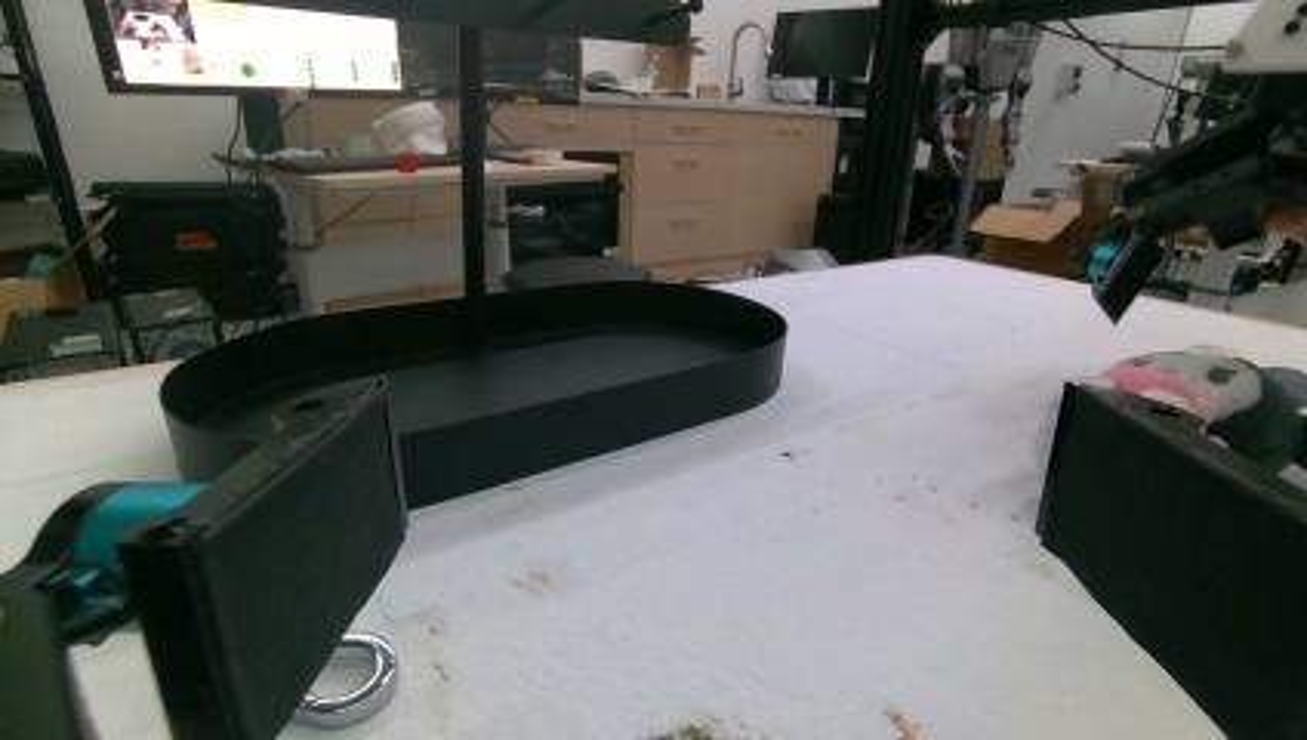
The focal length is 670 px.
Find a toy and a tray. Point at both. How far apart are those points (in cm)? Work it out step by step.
Toy: at (1194, 390), depth: about 23.7 cm
Tray: at (510, 377), depth: about 35.1 cm
Difference across the image: about 26.8 cm
Depth difference = 35.1 - 23.7 = 11.4 cm
Total distance = sqrt(difference across the image^2 + depth difference^2) = sqrt(26.8^2 + 11.4^2) = 29.1 cm
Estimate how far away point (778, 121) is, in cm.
340.7
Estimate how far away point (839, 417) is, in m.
0.321
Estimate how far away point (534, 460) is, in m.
0.256
